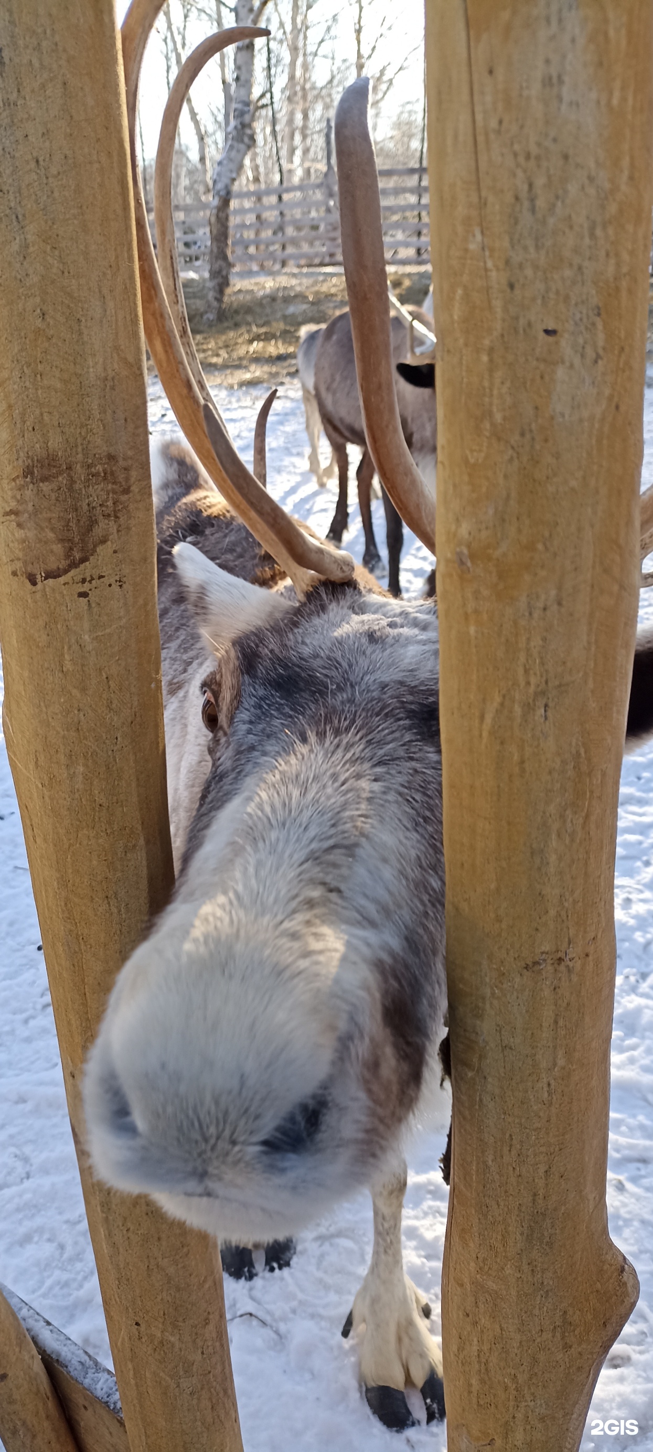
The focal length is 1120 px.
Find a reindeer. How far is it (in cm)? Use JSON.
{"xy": [347, 424], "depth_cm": 393.8}
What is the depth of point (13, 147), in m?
0.666
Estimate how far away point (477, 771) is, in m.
0.668
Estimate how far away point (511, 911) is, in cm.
67.4
